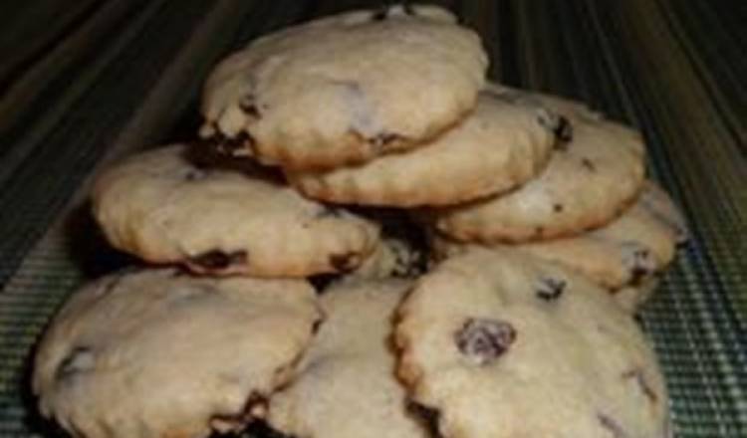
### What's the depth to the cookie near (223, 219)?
0.343 metres

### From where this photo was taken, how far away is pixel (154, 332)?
0.331 metres

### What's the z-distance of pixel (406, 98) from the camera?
0.341 metres

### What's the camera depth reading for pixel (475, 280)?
0.335 metres

